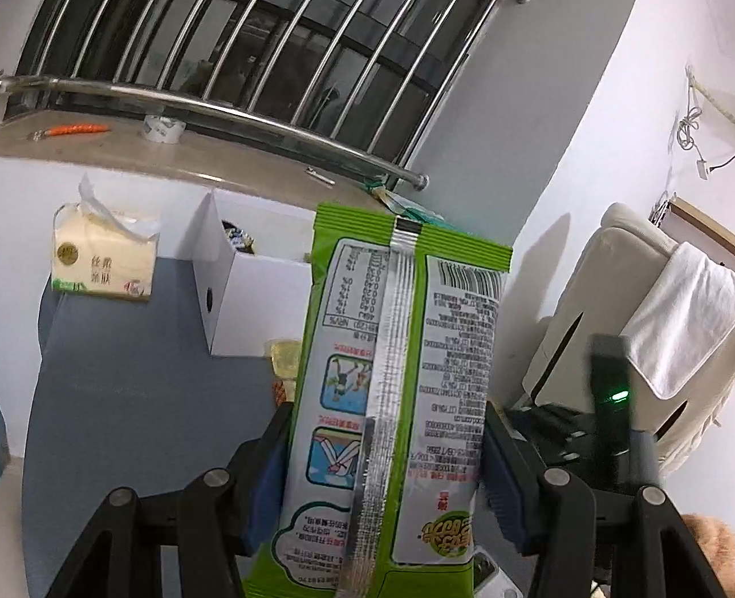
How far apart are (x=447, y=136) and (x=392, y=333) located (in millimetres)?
1145

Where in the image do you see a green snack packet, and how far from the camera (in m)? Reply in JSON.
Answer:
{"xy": [394, 407], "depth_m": 0.096}

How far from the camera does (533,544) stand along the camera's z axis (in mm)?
56

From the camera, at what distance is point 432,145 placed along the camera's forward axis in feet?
3.677

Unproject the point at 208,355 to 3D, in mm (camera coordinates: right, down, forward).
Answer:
(-168, 57, 339)

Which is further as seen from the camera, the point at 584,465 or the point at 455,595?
the point at 584,465

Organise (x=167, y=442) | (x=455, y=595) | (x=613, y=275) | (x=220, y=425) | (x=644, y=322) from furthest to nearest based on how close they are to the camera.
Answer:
(x=613, y=275), (x=644, y=322), (x=220, y=425), (x=167, y=442), (x=455, y=595)

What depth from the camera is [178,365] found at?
1.000 ft

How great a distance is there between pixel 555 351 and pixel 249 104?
3.445 feet

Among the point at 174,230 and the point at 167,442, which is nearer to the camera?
the point at 167,442

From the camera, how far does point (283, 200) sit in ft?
1.708

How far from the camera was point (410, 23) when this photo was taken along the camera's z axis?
2.761 ft

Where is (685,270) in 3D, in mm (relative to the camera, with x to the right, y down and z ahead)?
(667, -73, 511)

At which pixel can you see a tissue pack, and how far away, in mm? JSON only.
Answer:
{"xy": [104, 259], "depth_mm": 302}

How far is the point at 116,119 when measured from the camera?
0.629 metres

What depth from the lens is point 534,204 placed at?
795 millimetres

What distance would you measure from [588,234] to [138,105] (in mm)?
1401

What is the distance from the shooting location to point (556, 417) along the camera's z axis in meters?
0.263

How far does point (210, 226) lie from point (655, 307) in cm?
81.1
